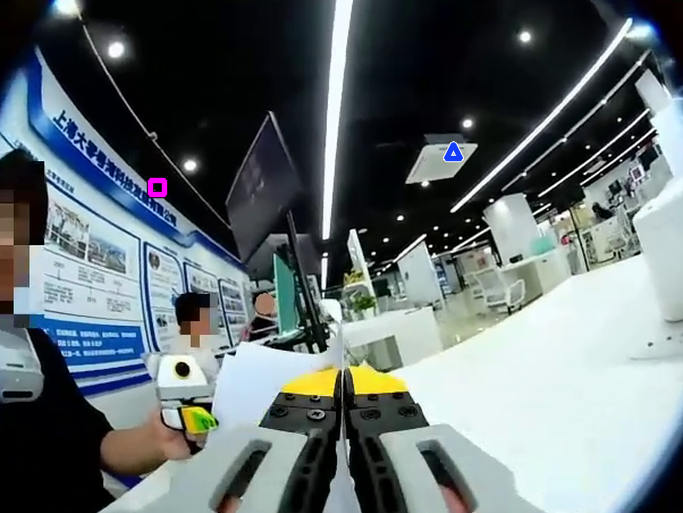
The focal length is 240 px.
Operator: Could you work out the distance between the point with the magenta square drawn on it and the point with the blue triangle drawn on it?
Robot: Close to 3.69 m.
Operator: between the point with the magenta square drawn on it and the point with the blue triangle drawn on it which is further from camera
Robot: The point with the blue triangle drawn on it is deeper.
